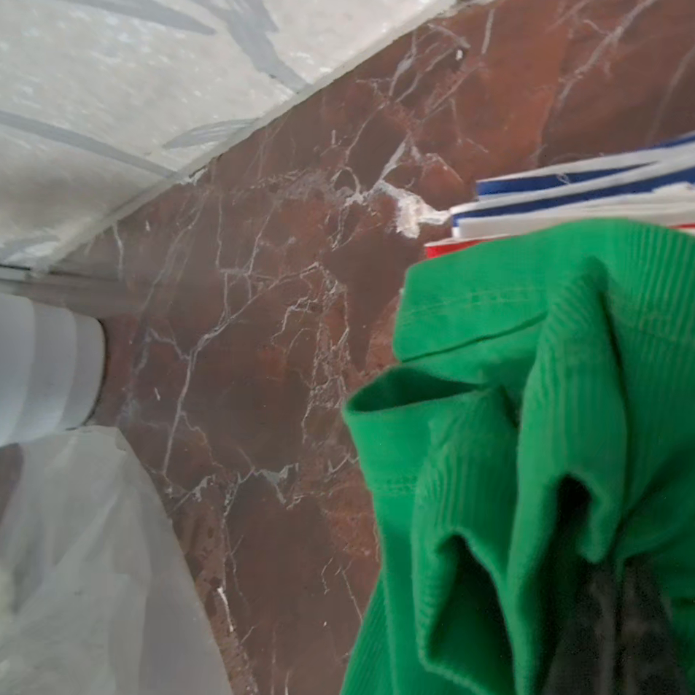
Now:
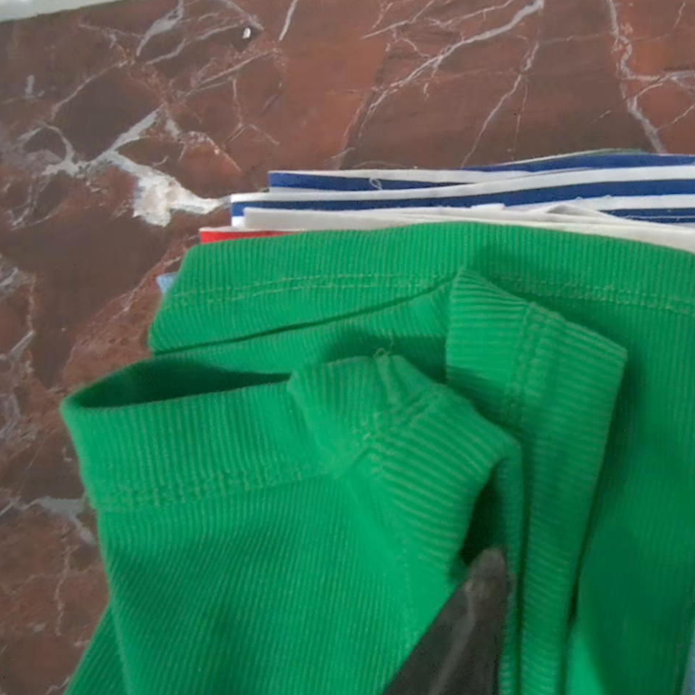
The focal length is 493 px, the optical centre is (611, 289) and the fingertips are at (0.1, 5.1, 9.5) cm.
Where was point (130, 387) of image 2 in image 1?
[386, 390]
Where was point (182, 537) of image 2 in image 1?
[419, 523]
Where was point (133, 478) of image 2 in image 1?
[387, 469]
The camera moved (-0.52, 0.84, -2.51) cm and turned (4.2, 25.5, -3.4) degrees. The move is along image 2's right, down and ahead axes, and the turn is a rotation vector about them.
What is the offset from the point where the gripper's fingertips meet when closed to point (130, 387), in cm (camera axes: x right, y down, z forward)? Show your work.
Match in image 1: (386, 390)
Lens distortion: small
Corrected for the turn = (386, 390) rotated by (-4.2, -25.5, 3.4) degrees = (0, 453)
Shift in x = 0 − 130 = -130 px
Pixels from centre = 0 − 611 = -611 px
Depth = (focal length × move right − pixels from centre × move ahead) / shift = (493 × (-0.52) − (-611) × (-2.51)) / (-130) = (-256.36 − 1533.61) / (-130) = -1789.97 / (-130) = 13.8 cm
Right of the camera = (x − centre x) × depth / focal length = (130 − 611) × 13.8 / 493 = -13.5 cm
Down from the camera = (y − centre y) × depth / focal length = (387 − 289) × 13.8 / 493 = 2.7 cm
Offset = (right, down, depth) − fingertips = (-13.5, 2.7, 13.8) − (0.1, 5.1, 9.5) = (-13.6, -2.4, 4.3) cm
Between the fingers? no
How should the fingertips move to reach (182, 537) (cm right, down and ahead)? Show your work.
Match in image 1: (419, 523)
Lens distortion: small
Corrected for the turn = (419, 523) rotated by (-4.2, -25.5, 3.4) degrees = (41, 646)
Shift in x = 41 − 182 = -141 px
Pixels from centre = 41 − 611 = -570 px
Depth = (focal length × move right − pixels from centre × move ahead) / shift = (493 × (-0.52) − (-570) × (-2.51)) / (-141) = (-256.36 − 1430.7) / (-141) = -1687.06 / (-141) = 12.0 cm
Right of the camera ≈ -10.5 cm
Down from the camera ≈ 5.6 cm
Offset = (right, down, depth) − fingertips = (-10.5, 5.6, 12.0) − (0.1, 5.1, 9.5) = (-10.6, 0.5, 2.5) cm
Between the fingers? no
